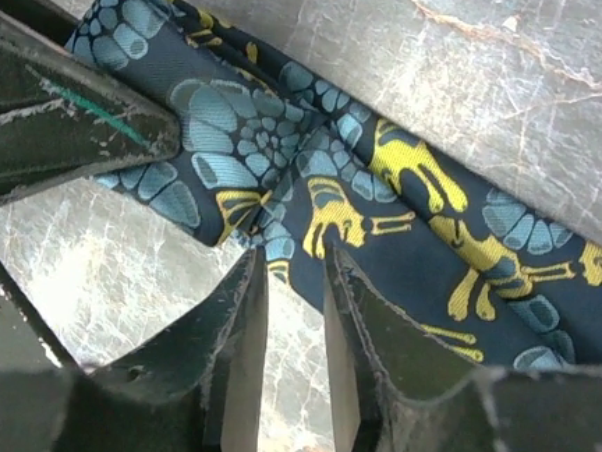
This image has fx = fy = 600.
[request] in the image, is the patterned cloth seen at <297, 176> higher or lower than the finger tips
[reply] Higher.
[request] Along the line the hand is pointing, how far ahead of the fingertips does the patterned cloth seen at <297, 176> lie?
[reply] 46 mm.
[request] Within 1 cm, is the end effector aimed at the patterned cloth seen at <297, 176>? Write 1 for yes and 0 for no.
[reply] 0
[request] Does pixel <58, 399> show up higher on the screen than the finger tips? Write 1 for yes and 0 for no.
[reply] 0.
